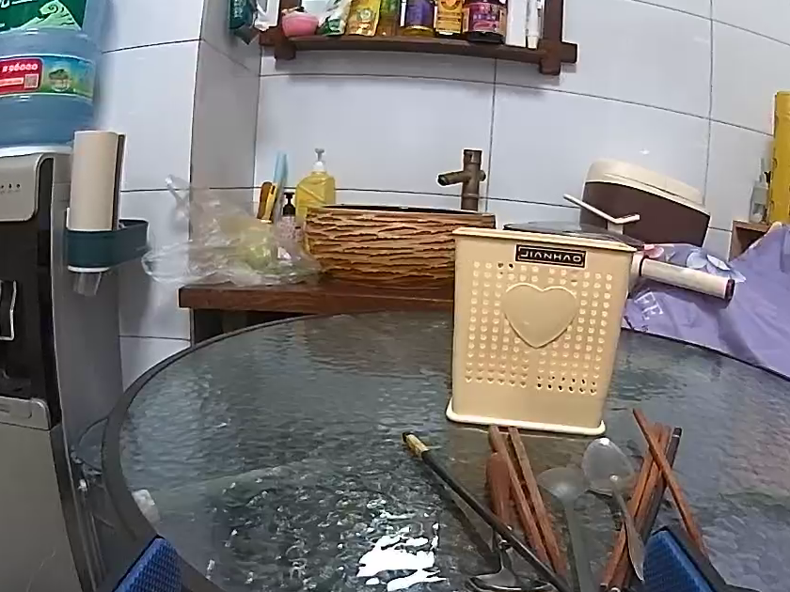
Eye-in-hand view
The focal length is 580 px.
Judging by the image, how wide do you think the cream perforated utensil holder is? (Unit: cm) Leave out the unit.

13.1

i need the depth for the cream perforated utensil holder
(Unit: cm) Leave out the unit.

44.4

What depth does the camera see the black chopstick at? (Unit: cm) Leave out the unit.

32.4

